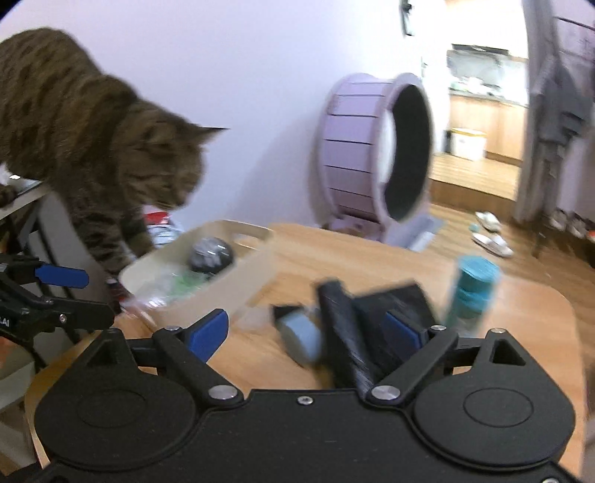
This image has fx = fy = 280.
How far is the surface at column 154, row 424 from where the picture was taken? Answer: 1.6 inches
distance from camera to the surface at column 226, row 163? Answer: 38.6 inches
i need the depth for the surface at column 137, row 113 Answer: 9.8 inches
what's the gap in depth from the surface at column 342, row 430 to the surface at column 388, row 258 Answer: 14.9 inches
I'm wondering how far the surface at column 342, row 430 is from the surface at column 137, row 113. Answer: 13.4 inches
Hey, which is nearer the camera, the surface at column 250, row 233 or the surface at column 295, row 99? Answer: The surface at column 250, row 233
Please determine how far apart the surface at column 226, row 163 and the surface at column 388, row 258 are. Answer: 30.5 inches
